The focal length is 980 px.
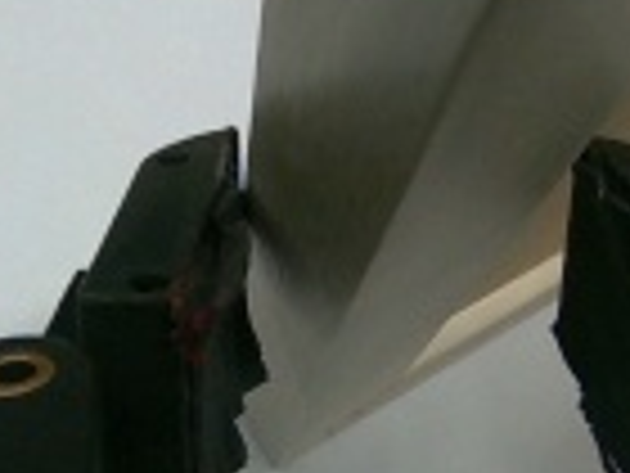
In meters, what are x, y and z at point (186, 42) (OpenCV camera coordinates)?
(-0.031, -0.047, 0.235)

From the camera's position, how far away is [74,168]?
21.5cm

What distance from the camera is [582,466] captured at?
17.7 cm

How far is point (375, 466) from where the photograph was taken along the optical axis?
0.178 metres

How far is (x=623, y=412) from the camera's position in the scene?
3.53 inches

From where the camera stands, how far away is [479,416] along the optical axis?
0.598 feet

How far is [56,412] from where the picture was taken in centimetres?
6.8

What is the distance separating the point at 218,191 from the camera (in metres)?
0.096

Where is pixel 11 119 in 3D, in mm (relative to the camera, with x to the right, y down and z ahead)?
(-70, -27, 223)

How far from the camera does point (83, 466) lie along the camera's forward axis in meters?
0.062

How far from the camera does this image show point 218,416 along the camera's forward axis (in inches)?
3.34

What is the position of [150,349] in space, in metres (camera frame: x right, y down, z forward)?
(-0.013, 0.009, 0.076)
